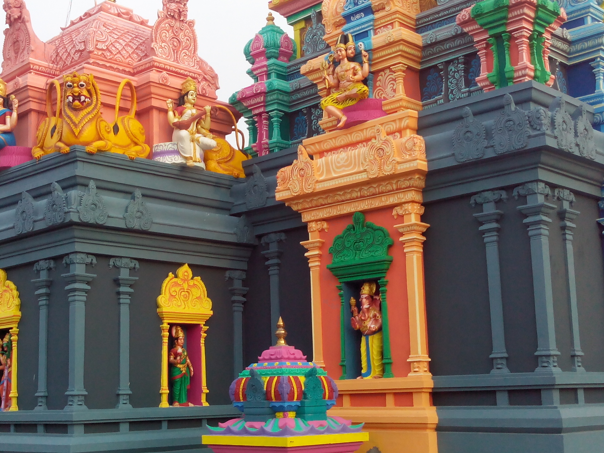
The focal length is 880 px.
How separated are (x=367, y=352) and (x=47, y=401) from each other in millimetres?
4164

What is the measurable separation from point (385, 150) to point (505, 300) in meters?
2.39

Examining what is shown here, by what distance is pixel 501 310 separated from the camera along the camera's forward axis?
10177 millimetres

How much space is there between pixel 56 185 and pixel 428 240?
4.77 metres

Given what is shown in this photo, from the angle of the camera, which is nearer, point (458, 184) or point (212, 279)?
point (458, 184)

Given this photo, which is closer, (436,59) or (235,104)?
(436,59)

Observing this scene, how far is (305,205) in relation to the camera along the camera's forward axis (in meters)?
12.1

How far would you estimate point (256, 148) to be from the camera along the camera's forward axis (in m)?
14.4

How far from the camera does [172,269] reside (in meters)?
12.3

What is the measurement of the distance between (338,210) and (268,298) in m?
1.97

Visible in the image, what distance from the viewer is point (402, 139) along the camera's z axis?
11.1 meters

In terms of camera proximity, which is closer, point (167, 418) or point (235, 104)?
point (167, 418)

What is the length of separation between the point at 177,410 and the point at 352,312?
278 centimetres

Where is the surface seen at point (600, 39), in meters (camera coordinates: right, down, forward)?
(3.92, -2.47, 11.97)

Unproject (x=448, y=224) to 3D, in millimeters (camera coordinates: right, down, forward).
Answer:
(1767, -28, 10843)

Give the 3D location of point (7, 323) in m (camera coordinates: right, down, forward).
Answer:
(-4.09, 1.35, 11.92)

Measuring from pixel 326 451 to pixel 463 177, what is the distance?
3657mm

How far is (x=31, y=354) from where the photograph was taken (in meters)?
11.5

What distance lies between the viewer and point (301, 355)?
9774mm

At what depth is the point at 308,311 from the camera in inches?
485

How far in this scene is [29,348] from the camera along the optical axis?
38.0 ft
